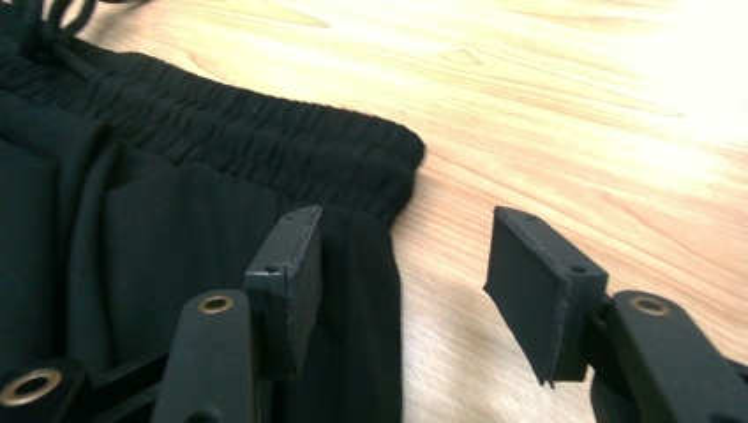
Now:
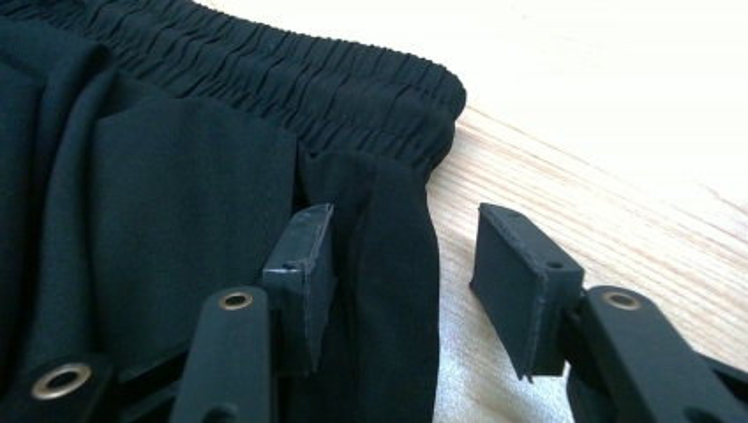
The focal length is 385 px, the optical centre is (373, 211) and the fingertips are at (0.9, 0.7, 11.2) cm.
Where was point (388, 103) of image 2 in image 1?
[357, 159]
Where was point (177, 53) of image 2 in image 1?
[171, 120]
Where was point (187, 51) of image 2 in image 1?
[180, 118]
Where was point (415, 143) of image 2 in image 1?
[381, 195]
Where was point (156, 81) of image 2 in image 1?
[154, 148]
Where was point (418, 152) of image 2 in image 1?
[384, 202]
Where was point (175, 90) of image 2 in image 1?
[171, 156]
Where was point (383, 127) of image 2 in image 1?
[353, 182]
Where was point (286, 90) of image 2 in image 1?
[269, 151]
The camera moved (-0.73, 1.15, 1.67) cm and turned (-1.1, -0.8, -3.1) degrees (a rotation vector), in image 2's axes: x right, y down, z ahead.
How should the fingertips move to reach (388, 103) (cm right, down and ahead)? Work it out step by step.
In image 1: (357, 159)
Lens distortion: small
With the camera's turn undone = (357, 159) rotated by (1.1, 0.8, 3.1) degrees = (365, 151)
Parallax in y = 151 − 103 = 48 px
Pixels from centre = 151 − 211 = -60 px
Depth = (focal length × move down − pixels from centre × move ahead) / parallax = (385 × 1.15 − (-60) × 1.67) / 48 = (442.75 − (-100.2)) / 48 = 542.95 / 48 = 11.3 cm
Right of the camera = (x − centre x) × depth / focal length = (388 − 373) × 11.3 / 385 = 0.4 cm
Down from the camera = (y − centre y) × depth / focal length = (103 − 211) × 11.3 / 385 = -3.2 cm
From the fingertips = (right, down, depth) − fingertips = (0.4, -3.2, 11.3) − (0.9, 0.7, 11.2) = (-0.5, -3.9, 0.1) cm
Is that point where the fingertips would close? no
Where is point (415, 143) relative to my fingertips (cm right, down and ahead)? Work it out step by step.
In image 1: (381, 195)
Lens distortion: small
With the camera's turn undone = (381, 195) rotated by (1.1, 0.8, 3.1) degrees = (387, 188)
Parallax in y = 188 − 143 = 45 px
Pixels from centre = 188 − 211 = -23 px
Depth = (focal length × move down − pixels from centre × move ahead) / parallax = (385 × 1.15 − (-23) × 1.67) / 45 = (442.75 − (-38.41)) / 45 = 481.16 / 45 = 10.7 cm
Right of the camera = (x − centre x) × depth / focal length = (415 − 373) × 10.7 / 385 = 1.2 cm
Down from the camera = (y − centre y) × depth / focal length = (143 − 211) × 10.7 / 385 = -1.9 cm
From the fingertips = (right, down, depth) − fingertips = (1.2, -1.9, 10.7) − (0.9, 0.7, 11.2) = (0.3, -2.6, -0.5) cm
Is that point where the fingertips would close? no
